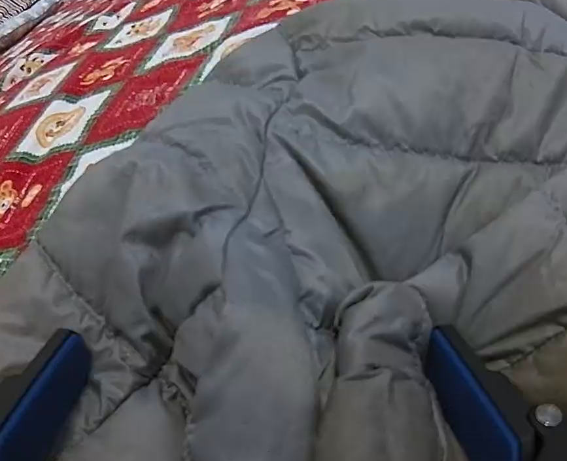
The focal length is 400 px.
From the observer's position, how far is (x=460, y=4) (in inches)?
6.48

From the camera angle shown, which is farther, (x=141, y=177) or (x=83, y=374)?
(x=141, y=177)

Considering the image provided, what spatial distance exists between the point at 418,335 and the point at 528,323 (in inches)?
1.23

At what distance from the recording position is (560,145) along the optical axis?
0.383 ft

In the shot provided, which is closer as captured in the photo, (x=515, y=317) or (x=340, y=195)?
(x=515, y=317)

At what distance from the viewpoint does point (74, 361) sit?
92 millimetres

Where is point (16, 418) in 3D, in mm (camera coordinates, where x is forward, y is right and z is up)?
(65, -56, -41)

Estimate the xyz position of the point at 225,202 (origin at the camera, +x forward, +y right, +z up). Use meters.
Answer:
(0.110, -0.016, 0.008)

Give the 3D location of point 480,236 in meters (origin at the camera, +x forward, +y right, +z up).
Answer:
(0.109, 0.058, -0.002)

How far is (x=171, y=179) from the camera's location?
11.5 centimetres

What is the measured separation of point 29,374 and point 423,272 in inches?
4.39

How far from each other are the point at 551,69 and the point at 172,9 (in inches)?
17.40

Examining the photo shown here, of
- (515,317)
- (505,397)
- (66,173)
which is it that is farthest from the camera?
(66,173)

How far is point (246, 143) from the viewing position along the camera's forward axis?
0.13 metres

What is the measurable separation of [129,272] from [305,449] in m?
0.07

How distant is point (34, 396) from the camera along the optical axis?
7.3cm

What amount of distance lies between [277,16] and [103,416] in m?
0.31

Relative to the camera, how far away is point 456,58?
141 millimetres

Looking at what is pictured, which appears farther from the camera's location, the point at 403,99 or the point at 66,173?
the point at 66,173

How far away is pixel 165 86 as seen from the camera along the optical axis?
28.2cm

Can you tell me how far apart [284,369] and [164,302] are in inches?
1.43

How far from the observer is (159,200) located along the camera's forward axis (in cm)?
11.0

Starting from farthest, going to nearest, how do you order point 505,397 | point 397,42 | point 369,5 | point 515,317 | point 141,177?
point 369,5, point 397,42, point 141,177, point 515,317, point 505,397
